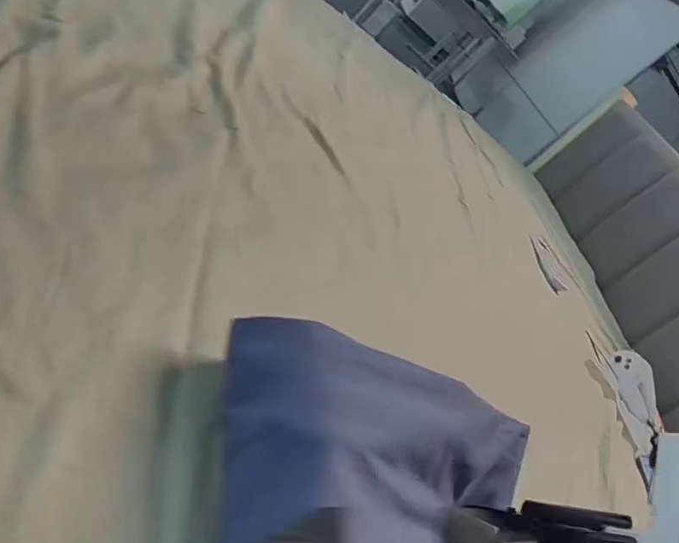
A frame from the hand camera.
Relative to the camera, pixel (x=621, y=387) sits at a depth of 689mm.
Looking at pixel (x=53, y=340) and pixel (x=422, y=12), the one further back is pixel (x=422, y=12).
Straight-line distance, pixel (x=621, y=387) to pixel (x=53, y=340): 787mm.
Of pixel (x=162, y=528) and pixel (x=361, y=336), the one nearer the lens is pixel (x=162, y=528).
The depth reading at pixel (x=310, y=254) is 343mm.
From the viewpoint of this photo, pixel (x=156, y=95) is 329mm away.
